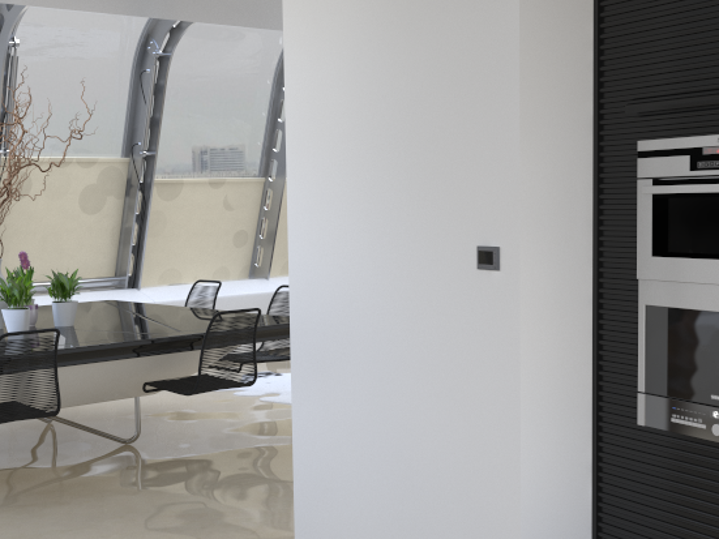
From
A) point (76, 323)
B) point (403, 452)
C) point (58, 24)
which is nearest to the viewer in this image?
point (403, 452)

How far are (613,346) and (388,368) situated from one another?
0.87 metres

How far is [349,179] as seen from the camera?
166 inches

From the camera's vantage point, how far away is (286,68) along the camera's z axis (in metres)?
4.60

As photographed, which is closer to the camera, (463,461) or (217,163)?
(463,461)

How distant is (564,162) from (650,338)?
0.56 m

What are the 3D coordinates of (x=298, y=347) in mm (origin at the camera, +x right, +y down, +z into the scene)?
(-247, 315, 4628)

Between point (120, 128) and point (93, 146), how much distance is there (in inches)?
12.2

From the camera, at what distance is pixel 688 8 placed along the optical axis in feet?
10.4

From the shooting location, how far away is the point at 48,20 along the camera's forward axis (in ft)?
30.5

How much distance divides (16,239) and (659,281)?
7499 mm

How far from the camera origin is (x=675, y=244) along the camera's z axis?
127 inches

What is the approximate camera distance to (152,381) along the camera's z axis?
22.0 feet

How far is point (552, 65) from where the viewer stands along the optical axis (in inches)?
134

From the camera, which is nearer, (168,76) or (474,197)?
(474,197)

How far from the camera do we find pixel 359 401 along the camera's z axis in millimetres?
4215

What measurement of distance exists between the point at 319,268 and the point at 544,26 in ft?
4.72

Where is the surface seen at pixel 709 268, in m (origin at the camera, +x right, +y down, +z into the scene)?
(0.92, 0.00, 3.12)

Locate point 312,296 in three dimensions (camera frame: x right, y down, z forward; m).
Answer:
(-0.18, 0.11, 4.50)

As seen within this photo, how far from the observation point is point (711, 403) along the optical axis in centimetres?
314

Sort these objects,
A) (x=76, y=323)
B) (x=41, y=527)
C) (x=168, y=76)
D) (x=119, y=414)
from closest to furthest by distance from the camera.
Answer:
(x=41, y=527)
(x=76, y=323)
(x=119, y=414)
(x=168, y=76)

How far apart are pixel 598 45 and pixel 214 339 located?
3.42m

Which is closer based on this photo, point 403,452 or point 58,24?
point 403,452
